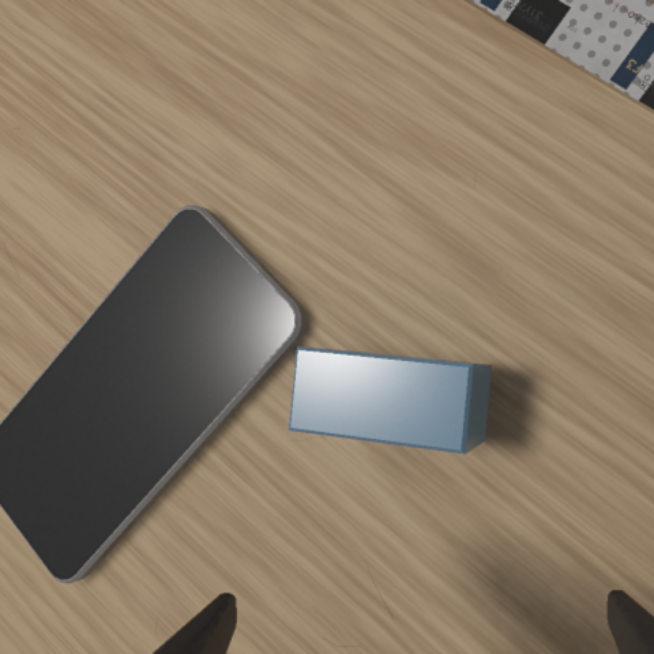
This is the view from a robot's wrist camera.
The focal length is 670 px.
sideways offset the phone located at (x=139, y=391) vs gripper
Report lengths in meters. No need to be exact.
Left 0.11 meters.
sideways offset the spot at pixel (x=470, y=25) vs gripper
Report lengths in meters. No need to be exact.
Right 0.02 meters.
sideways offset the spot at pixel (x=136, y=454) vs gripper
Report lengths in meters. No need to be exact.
Left 0.11 meters.
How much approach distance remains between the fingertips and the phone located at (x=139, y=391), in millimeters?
Around 114 millimeters.
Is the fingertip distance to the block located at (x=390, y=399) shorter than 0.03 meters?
No.
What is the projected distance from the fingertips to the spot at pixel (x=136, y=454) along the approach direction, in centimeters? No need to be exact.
Around 11 centimeters.
